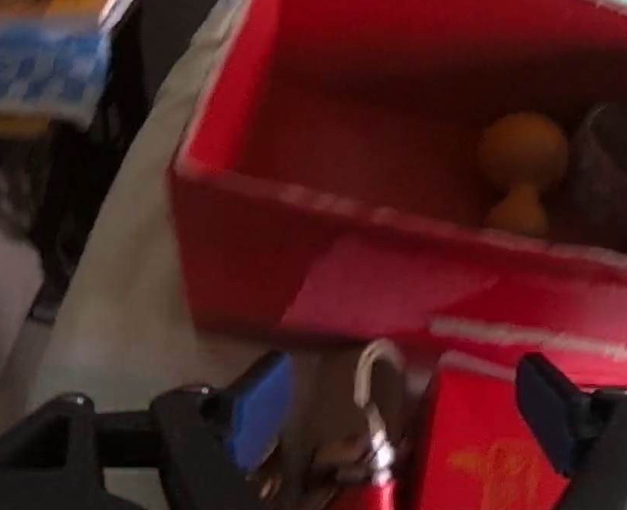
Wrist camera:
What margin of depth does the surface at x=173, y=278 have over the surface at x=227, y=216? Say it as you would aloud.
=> Eleven centimetres
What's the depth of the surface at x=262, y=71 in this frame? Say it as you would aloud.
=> Thirty-three centimetres
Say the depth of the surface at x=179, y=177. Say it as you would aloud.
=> Nineteen centimetres
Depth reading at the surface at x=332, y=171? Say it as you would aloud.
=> Thirty-five centimetres
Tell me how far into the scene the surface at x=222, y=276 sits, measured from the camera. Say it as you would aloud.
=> Twenty-four centimetres
